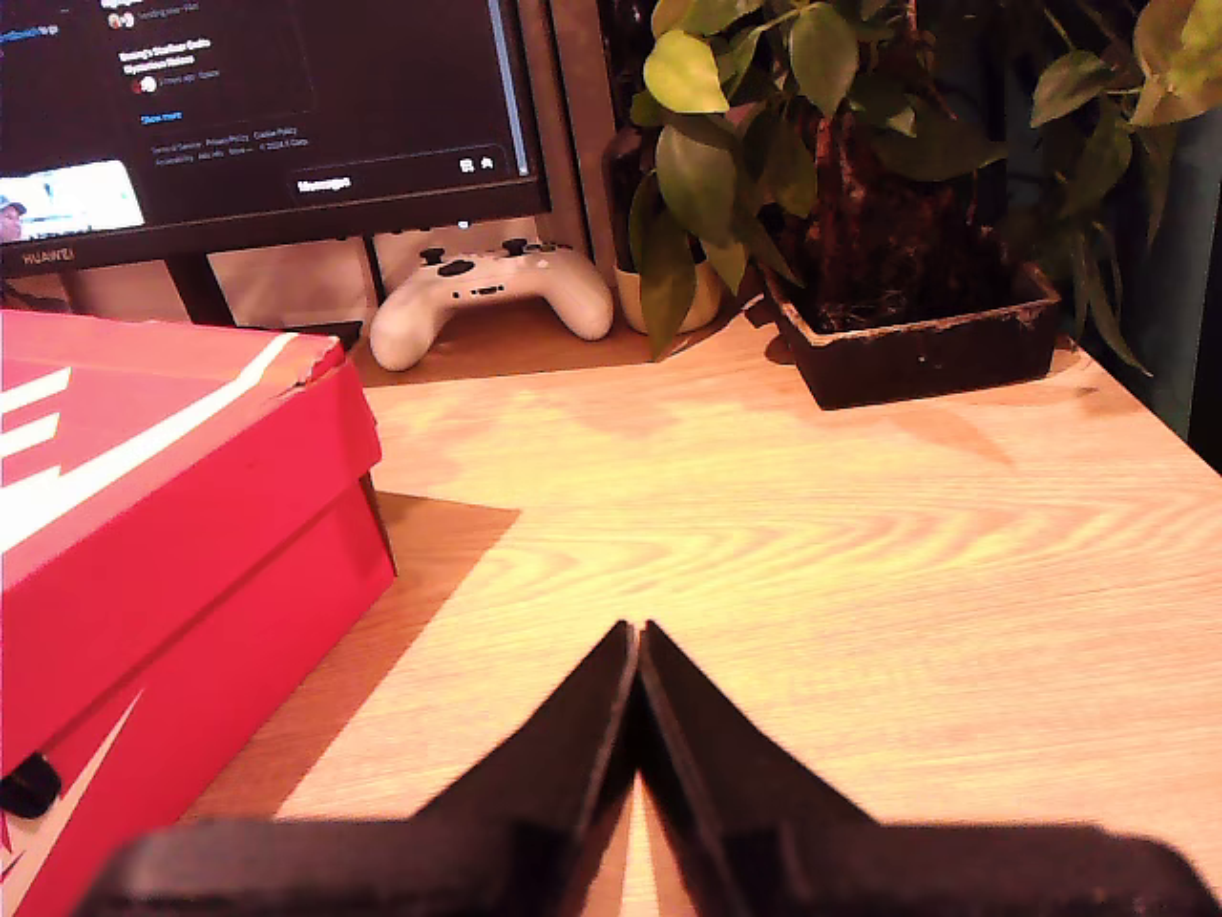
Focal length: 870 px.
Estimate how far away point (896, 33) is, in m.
0.370
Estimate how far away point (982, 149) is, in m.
0.410
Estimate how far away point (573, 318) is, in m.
0.569
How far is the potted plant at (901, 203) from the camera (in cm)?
41.8
